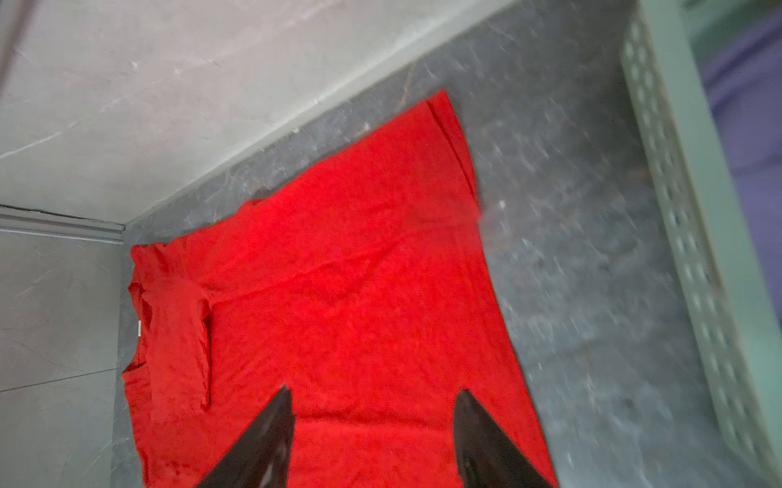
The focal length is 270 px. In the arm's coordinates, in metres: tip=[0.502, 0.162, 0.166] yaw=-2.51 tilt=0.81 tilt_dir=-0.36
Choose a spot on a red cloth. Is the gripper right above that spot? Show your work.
Red cloth: at (332, 293)
Going straight down, the gripper lands at: (464, 340)
Error right in the image ≈ -0.135 m
Error up in the image ≈ 0.037 m
Image right, in the arm's axes = (cos(yaw), sin(yaw)) = (cos(-2.51), sin(-2.51)) = (-0.807, -0.590)
Image up, in the arm's axes = (-sin(yaw), cos(yaw)) = (0.590, -0.807)
Move = error right × image right + error up × image up = -0.135 × (-0.807, -0.590) + 0.037 × (0.590, -0.807) = (0.131, 0.050) m
Goal = tip + move = (0.502, 0.162) + (0.131, 0.050) = (0.633, 0.212) m
Distance to move = √(0.131² + 0.050²) = 0.140 m
Lined up (within 0.02 m)? 0.140 ≥ 0.02, so no
